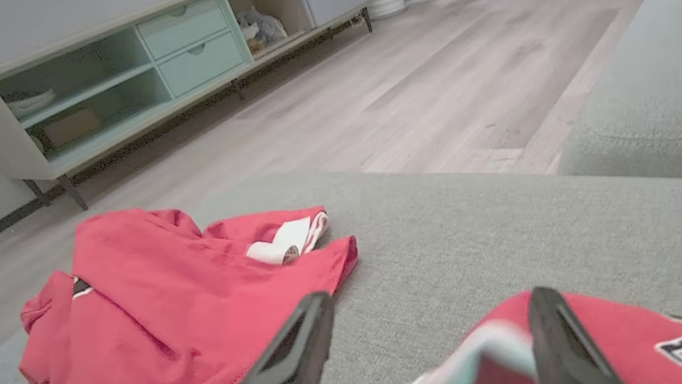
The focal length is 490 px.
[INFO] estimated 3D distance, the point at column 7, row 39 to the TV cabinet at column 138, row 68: 0.5 meters.
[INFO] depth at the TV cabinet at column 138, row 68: 2.1 meters.
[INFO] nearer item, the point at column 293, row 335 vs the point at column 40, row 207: The point at column 293, row 335.
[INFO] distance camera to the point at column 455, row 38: 2.3 meters.
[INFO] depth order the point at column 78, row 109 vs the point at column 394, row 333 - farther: The point at column 78, row 109.
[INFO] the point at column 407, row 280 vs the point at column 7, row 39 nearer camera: The point at column 407, row 280.
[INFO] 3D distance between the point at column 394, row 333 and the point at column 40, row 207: 2.2 meters.
